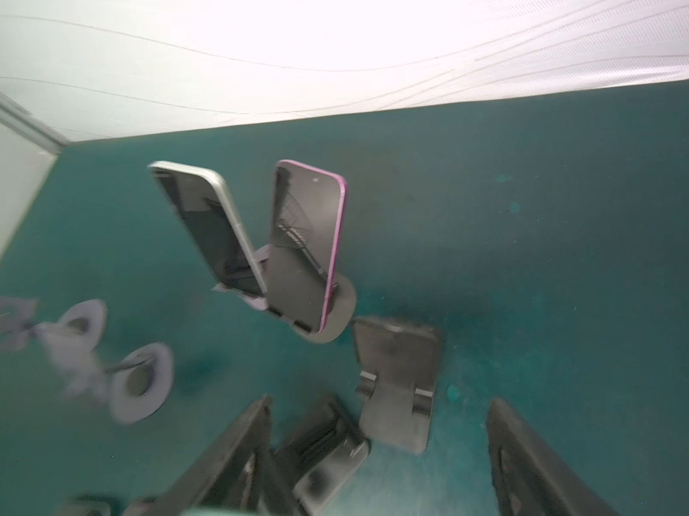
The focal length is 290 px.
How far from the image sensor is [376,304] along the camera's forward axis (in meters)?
0.346

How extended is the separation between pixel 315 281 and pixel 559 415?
258 mm

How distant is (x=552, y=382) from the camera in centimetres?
26.5

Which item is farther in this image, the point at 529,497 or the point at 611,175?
the point at 611,175

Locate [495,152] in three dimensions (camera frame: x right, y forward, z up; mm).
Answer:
(209, 372, 137)

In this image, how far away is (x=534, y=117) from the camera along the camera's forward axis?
0.374 metres

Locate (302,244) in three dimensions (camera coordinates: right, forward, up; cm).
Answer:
(-3.6, 26.8, 1.2)

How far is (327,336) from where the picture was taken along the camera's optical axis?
34.9cm

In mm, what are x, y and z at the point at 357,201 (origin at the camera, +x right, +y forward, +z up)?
(21, 406, 75)

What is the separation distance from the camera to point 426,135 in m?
0.415

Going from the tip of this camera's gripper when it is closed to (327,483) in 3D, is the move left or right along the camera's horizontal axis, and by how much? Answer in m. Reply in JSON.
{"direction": "left", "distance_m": 0.025}

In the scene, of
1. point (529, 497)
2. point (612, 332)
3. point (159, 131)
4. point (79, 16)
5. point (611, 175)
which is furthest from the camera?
point (159, 131)

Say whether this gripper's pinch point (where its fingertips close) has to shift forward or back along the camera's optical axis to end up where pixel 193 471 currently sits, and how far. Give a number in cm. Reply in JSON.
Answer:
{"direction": "back", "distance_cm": 2.7}

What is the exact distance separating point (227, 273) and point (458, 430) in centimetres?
28.0

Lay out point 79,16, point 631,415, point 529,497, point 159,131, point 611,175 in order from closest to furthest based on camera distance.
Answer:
point 529,497 → point 631,415 → point 611,175 → point 79,16 → point 159,131

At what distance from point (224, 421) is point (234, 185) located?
1.034 ft

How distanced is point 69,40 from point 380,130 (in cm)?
45.8

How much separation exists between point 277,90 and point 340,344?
38.5 cm

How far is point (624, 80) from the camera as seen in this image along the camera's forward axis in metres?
0.354

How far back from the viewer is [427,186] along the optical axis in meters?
0.383

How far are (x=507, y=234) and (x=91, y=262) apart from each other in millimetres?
618

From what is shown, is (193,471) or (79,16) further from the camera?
(79,16)

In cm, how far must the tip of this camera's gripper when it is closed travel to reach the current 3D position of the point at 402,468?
23.9

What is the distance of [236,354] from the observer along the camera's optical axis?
1.235ft

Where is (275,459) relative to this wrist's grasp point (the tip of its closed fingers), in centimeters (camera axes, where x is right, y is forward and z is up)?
(-6.1, 13.3, -9.3)

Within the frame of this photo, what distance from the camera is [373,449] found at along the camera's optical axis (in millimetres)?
294

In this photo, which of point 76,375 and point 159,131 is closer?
point 76,375
